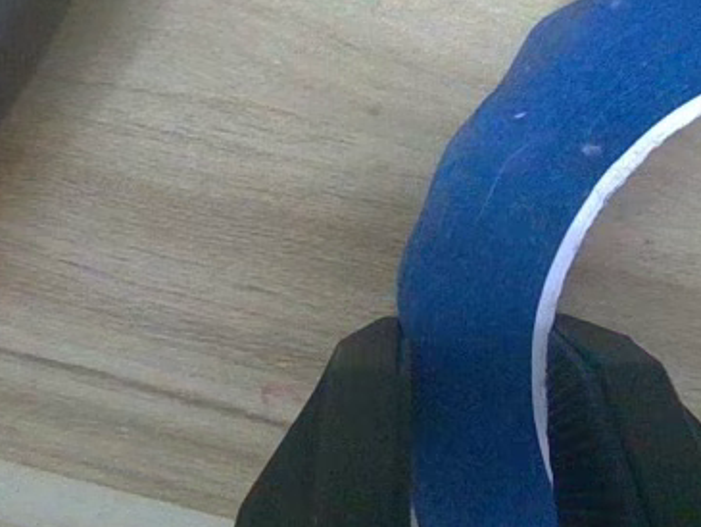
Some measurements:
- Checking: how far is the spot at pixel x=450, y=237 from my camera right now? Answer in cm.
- I'd estimate 9.4 centimetres.
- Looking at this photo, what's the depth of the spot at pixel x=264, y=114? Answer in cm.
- Maybe 10.9 centimetres.
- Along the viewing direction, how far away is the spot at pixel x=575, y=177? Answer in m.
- Close to 0.093 metres.
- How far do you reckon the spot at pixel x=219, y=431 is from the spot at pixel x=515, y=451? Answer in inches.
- Roughly 1.9 inches in a straight line.
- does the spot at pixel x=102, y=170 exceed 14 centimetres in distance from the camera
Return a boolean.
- False
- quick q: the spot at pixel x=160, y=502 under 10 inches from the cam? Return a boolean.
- True
